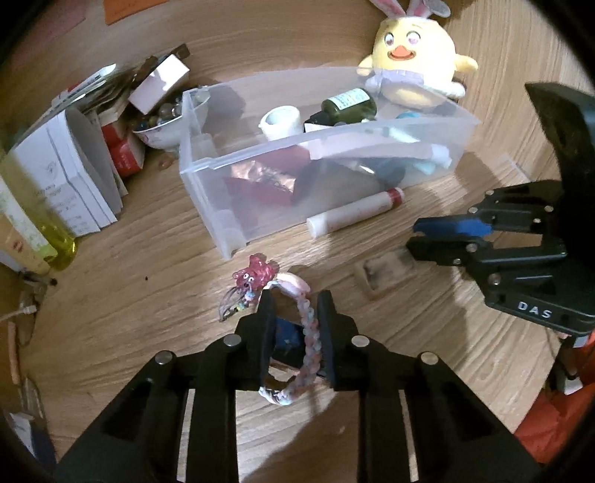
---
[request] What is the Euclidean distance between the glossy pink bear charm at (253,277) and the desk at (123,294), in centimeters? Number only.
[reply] 11.1
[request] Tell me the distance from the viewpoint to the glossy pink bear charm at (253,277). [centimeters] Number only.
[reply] 14.3
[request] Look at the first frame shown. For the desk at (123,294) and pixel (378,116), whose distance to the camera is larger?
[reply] pixel (378,116)
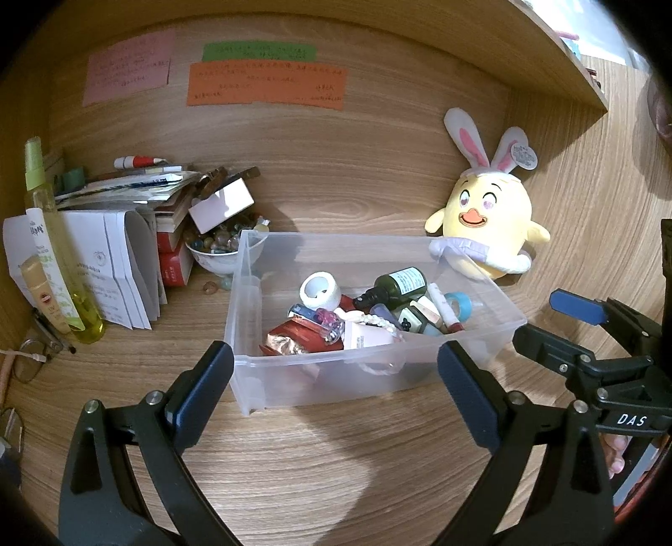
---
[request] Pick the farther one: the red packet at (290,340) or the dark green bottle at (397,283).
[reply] dark green bottle
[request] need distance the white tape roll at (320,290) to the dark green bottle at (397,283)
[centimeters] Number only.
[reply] 8.2
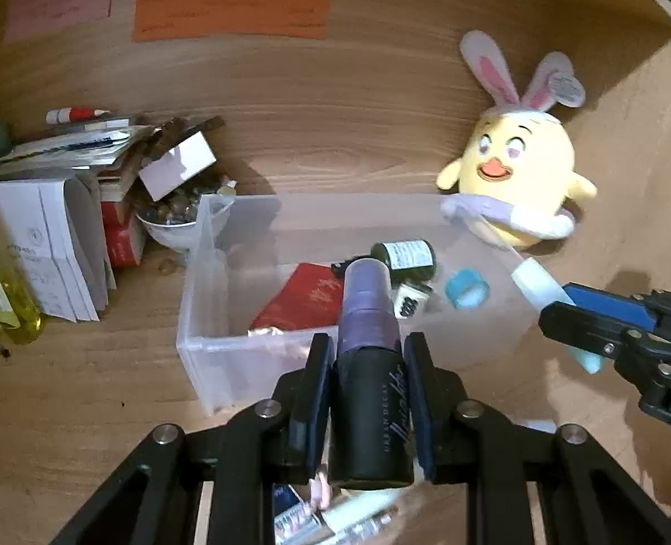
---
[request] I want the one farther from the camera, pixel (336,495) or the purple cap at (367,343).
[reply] pixel (336,495)
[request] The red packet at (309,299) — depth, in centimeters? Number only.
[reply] 28.9
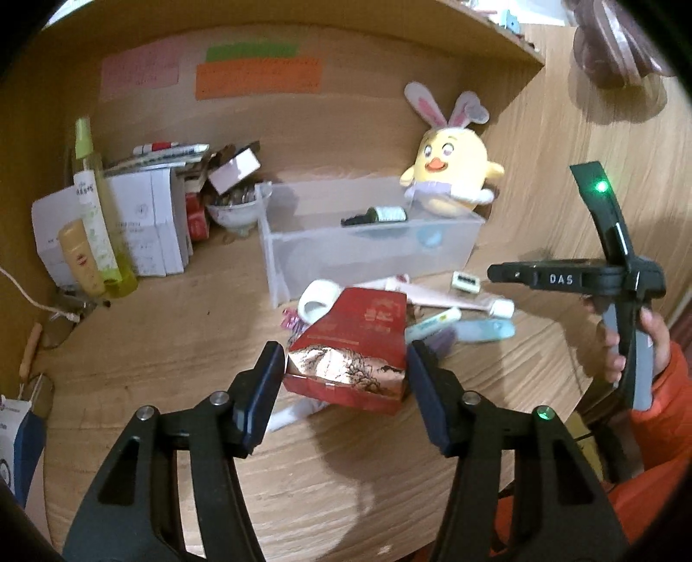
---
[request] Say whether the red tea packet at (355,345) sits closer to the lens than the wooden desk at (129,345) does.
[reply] yes
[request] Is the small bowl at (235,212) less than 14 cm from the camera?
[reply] no
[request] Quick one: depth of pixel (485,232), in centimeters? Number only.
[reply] 44.7
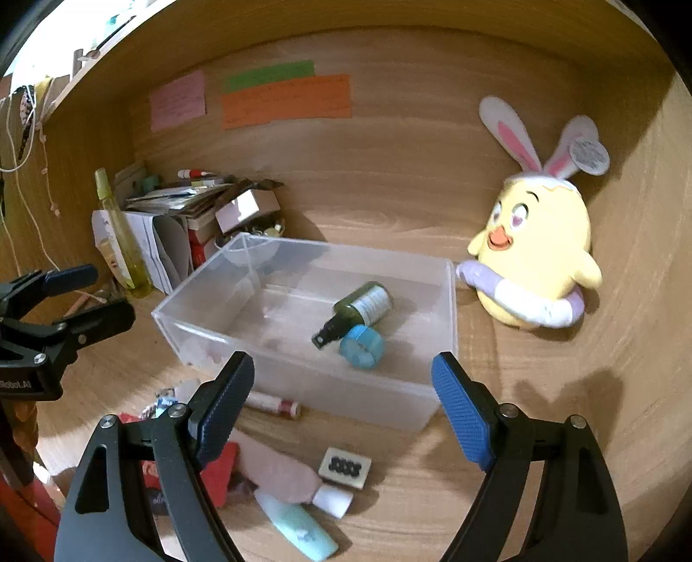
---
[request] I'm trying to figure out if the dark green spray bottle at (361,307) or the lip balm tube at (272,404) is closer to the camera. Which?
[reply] lip balm tube
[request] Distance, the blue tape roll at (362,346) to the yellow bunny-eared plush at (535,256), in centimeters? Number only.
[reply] 18.9
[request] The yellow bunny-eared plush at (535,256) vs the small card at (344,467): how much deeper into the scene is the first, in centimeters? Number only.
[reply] 4.7
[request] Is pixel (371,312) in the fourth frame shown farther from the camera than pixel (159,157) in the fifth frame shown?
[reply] no
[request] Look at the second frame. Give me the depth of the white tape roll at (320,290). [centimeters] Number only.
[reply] 26.0
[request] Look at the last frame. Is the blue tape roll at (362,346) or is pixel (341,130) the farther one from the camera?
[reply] pixel (341,130)
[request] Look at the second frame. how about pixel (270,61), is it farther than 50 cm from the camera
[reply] no
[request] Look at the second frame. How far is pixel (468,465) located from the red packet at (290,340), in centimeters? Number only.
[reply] 18.7
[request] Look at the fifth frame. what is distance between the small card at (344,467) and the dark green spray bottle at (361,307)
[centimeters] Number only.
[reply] 15.0
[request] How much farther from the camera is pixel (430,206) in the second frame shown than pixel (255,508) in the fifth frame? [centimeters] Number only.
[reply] 29.0
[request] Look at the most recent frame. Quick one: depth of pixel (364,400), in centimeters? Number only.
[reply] 18.0
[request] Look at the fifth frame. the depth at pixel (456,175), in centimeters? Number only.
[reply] 31.7
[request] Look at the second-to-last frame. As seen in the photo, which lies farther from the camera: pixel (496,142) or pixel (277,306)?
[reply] pixel (496,142)
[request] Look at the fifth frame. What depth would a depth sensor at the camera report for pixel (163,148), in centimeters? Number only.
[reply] 37.6
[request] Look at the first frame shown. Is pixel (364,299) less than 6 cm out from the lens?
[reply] no
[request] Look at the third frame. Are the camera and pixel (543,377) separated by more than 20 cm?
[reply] yes
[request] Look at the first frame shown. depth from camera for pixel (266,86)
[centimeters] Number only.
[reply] 20.7
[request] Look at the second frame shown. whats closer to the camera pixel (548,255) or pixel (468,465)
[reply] pixel (468,465)
